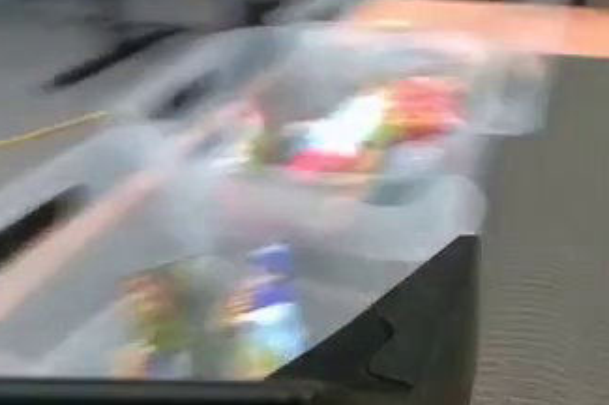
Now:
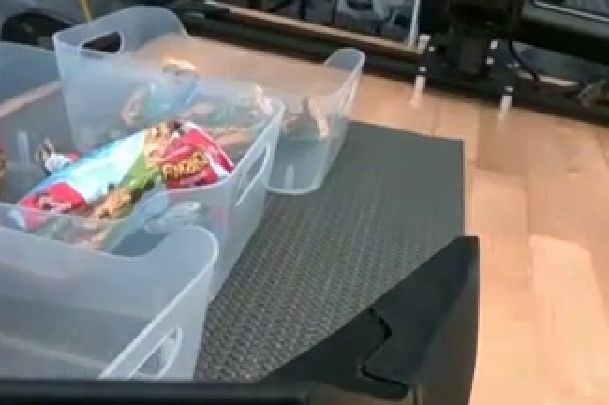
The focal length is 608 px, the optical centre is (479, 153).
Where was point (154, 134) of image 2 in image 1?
[386, 92]
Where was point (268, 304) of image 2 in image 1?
[511, 242]
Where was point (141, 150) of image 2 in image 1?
[380, 108]
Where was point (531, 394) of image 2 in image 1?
out of view
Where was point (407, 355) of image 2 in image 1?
on the gripper
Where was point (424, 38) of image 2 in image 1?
out of view
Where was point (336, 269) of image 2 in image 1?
[568, 204]
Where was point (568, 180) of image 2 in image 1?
out of view
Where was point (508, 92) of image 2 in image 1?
out of view
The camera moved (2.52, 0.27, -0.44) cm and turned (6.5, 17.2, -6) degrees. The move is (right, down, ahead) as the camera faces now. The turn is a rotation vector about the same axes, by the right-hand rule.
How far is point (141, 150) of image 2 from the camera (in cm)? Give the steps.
In image 1: (380, 108)
Lens distortion: small
Without the rotation = (380, 108) rotated by (-6.5, -17.2, 6) degrees = (180, 155)
Disparity in x = 180 - 141 = 39 px
Pixels from centre = 180 - 479 = -299 px
Depth = (focal length * move right - pixels from centre * move ahead) / disparity = (608 * 2.52 - (-299) * (-0.44)) / 39 = (1532.16 - 131.56) / 39 = 1400.6 / 39 = 35.9 cm
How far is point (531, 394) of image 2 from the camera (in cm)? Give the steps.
In image 1: out of view, so can't triangulate
Depth by eye ≈ 32.1 cm
